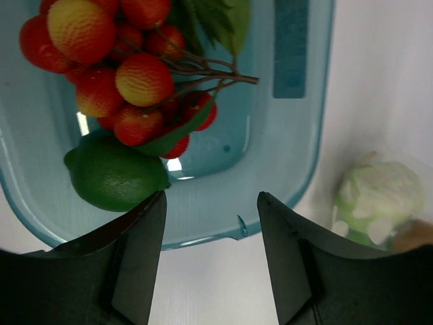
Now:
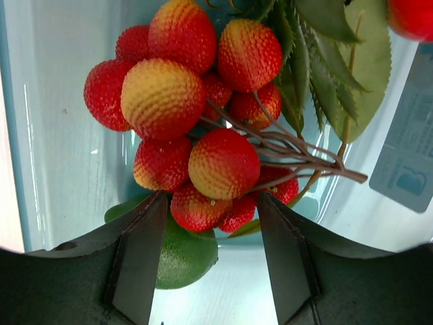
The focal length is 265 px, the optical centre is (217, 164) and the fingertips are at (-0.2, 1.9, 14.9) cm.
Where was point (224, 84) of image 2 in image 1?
[133, 27]
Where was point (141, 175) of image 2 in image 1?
[81, 101]
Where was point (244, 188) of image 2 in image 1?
[161, 91]
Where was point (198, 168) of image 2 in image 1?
[121, 78]
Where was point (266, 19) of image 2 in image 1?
out of view
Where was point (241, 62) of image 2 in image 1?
out of view
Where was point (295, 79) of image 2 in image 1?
[187, 16]
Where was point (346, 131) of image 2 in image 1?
[232, 46]
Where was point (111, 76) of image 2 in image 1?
[39, 24]
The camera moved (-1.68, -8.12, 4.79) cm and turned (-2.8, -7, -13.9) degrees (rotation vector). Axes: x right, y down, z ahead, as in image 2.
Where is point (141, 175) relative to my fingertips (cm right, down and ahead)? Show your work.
Match in image 1: (81, 101)
Lens distortion: small
Without the rotation = (81, 101) rotated by (2.8, 7, 13.9) degrees = (137, 65)
Shift in y = 65 - 175 = -110 px
Pixels from centre = 65 - 164 = -99 px
Depth = (focal length * move down - pixels from centre * move ahead) / shift = (265 * (-8.12) - (-99) * 4.79) / (-110) = (-2151.8 - (-474.21)) / (-110) = -1677.59 / (-110) = 15.3 cm
Right of the camera = (x - centre x) * depth / focal length = (141 - 217) * 15.3 / 265 = -4.4 cm
Down from the camera = (y - centre y) * depth / focal length = (175 - 164) * 15.3 / 265 = 0.6 cm
Offset = (right, down, depth) - fingertips = (-4.4, 0.6, 15.3) - (-0.2, 1.9, 14.9) = (-4.2, -1.3, 0.4) cm
Between the fingers? maybe
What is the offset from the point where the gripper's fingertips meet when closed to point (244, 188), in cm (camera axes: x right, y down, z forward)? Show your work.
Match in image 1: (161, 91)
Lens distortion: small
Without the rotation = (161, 91) rotated by (2.8, 7, 13.9) degrees = (214, 71)
Shift in y = 71 - 188 = -117 px
Pixels from centre = 71 - 164 = -93 px
Depth = (focal length * move down - pixels from centre * move ahead) / shift = (265 * (-8.12) - (-93) * 4.79) / (-117) = (-2151.8 - (-445.47)) / (-117) = -1706.33 / (-117) = 14.6 cm
Right of the camera = (x - centre x) * depth / focal length = (244 - 217) * 14.6 / 265 = 1.5 cm
Down from the camera = (y - centre y) * depth / focal length = (188 - 164) * 14.6 / 265 = 1.3 cm
Offset = (right, down, depth) - fingertips = (1.5, 1.3, 14.6) - (-0.2, 1.9, 14.9) = (1.7, -0.6, -0.3) cm
Between the fingers? yes
